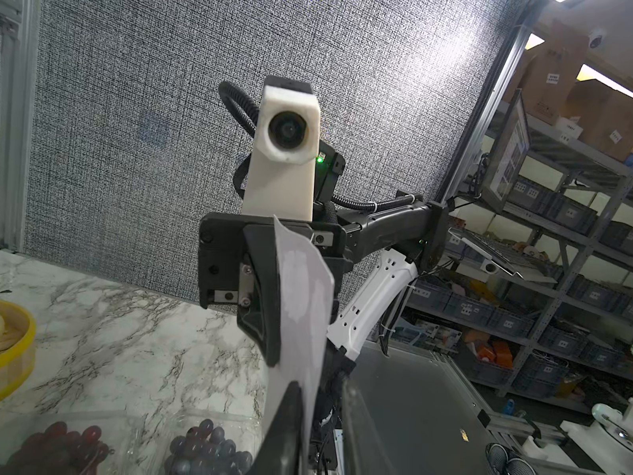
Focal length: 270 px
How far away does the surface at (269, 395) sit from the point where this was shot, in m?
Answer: 0.081 metres.
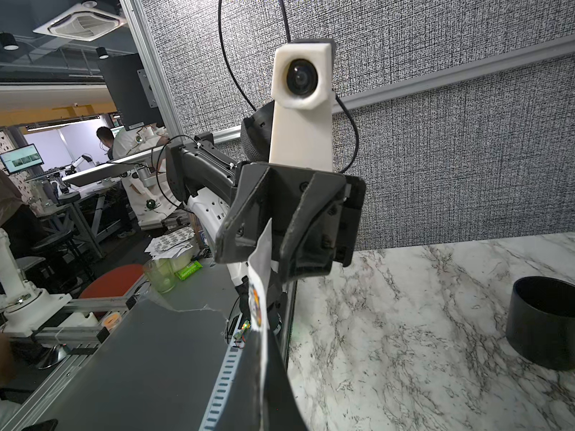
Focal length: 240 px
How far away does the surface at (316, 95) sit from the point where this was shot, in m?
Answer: 0.137 metres.
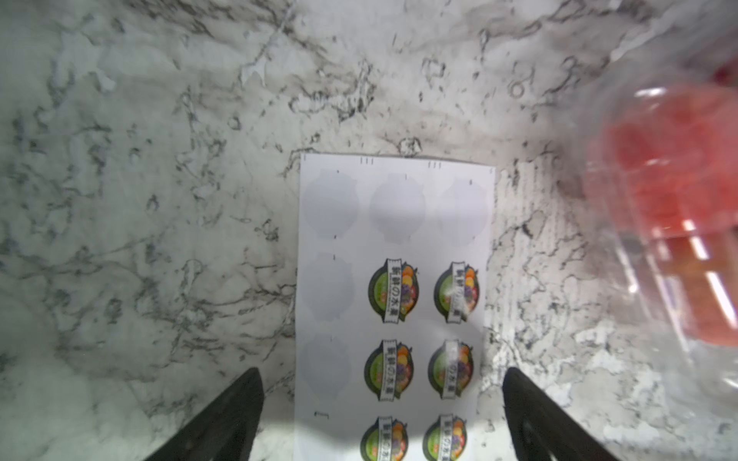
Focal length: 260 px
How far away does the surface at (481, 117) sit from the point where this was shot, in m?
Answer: 0.095 metres.
